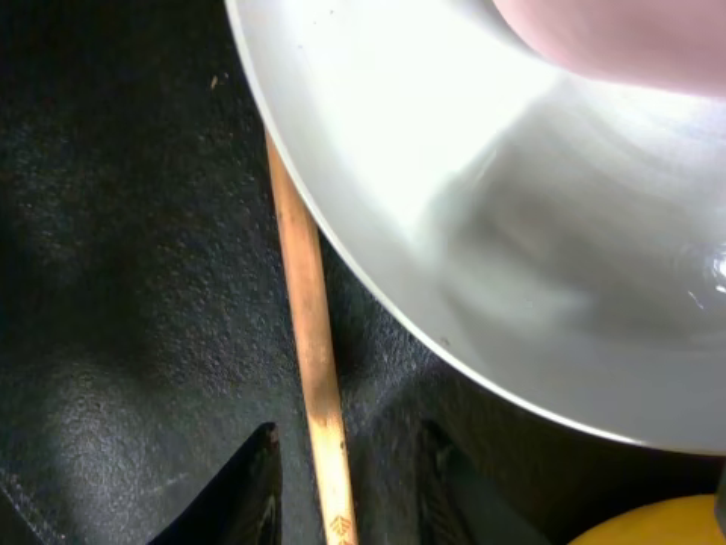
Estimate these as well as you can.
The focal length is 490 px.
Q1. Point (85, 194) is how far from the camera? Use a full sentence.
A1. In camera coordinates, point (85, 194) has a depth of 4.0in.

Q2. Let me know whether point (531, 460) is farther from the camera than 10in. Write 1 for yes and 0 for no.
A2. 0

Q3. What's the camera depth reading for point (129, 149)? Use a full sentence.
A3. The z-distance from the camera to point (129, 149) is 3.9in.

Q4. What's the depth of point (440, 202) in this frame? Use a full sentence.
A4. The depth of point (440, 202) is 3.8in.

